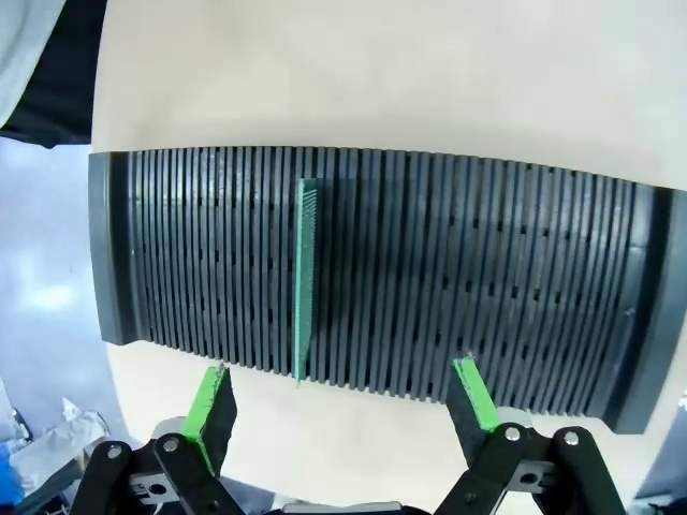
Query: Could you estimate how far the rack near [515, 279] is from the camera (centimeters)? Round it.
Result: ~25 centimeters
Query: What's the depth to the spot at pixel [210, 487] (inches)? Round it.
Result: ~3 inches
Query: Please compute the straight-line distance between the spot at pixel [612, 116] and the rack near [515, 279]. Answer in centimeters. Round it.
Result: ~14 centimeters
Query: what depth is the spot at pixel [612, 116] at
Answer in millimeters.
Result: ~221 millimeters
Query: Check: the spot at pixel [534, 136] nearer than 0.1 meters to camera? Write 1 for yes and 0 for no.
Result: 0
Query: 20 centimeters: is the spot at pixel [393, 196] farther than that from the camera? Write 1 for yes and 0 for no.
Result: 1
